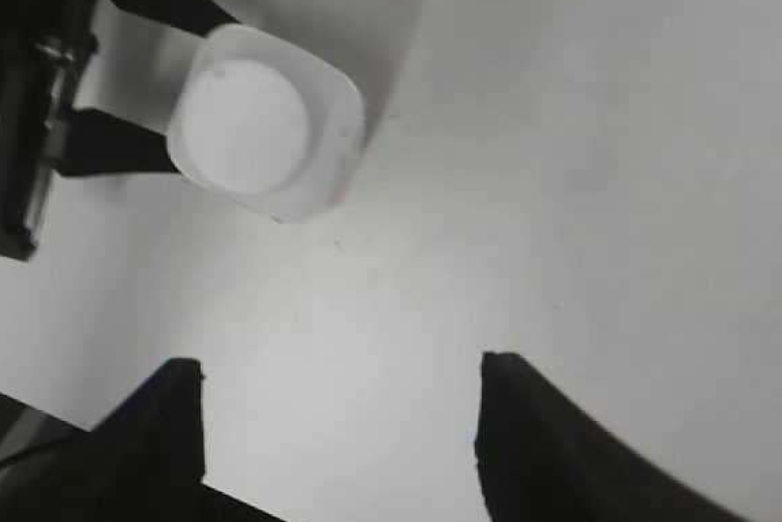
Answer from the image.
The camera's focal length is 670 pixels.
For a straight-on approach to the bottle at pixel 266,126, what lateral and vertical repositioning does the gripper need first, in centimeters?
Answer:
left by 2.0; up by 2.9
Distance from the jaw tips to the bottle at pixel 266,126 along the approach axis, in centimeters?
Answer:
9.5
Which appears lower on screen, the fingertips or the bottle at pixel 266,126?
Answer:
the fingertips
